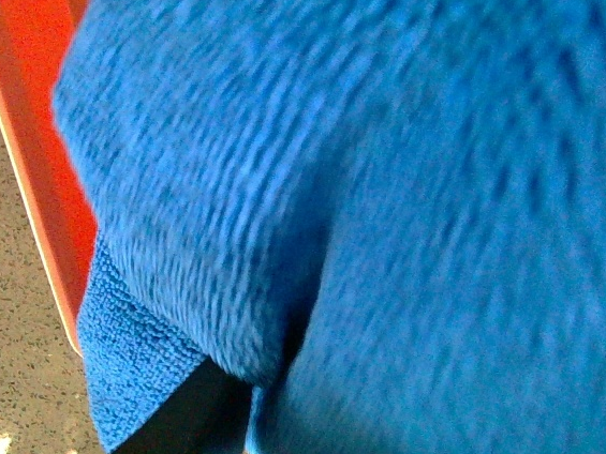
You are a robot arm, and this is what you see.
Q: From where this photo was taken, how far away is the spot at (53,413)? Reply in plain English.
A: 10 inches, roughly.
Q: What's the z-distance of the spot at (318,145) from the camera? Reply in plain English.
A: About 2 inches from the camera.
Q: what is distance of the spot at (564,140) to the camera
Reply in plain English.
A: 2 inches from the camera.
